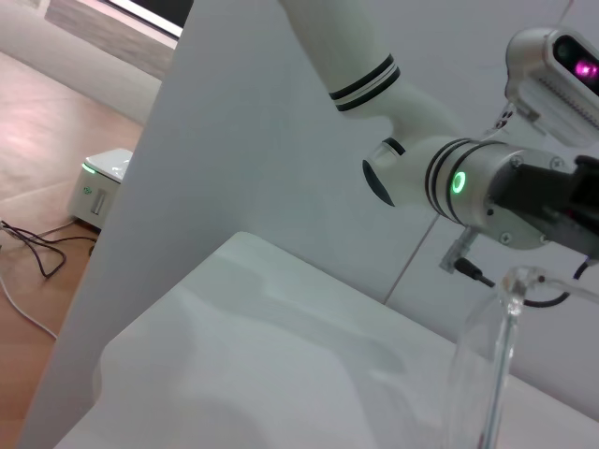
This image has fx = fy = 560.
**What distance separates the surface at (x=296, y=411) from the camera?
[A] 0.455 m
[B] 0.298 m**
[A]

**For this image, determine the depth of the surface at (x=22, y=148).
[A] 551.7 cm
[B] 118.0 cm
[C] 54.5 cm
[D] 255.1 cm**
[D]

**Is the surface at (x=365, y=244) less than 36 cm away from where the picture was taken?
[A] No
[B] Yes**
[A]

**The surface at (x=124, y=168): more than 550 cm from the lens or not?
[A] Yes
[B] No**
[B]

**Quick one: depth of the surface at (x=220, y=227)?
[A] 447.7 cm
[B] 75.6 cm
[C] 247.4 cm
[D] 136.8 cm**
[B]

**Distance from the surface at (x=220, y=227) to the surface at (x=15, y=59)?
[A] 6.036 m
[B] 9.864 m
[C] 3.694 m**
[C]

